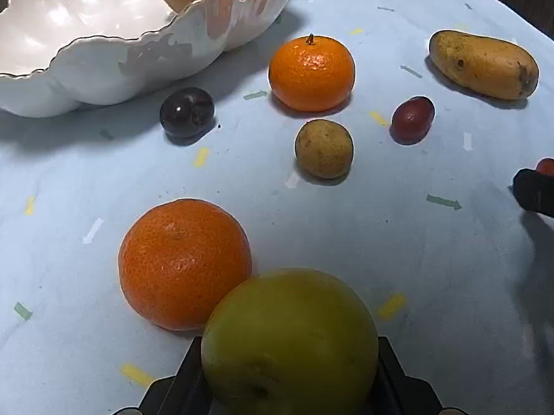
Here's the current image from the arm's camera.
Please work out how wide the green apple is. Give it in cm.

4.4

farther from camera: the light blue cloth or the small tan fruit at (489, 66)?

small tan fruit

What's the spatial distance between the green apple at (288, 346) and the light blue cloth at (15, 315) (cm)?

13.1

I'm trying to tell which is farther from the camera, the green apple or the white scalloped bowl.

white scalloped bowl

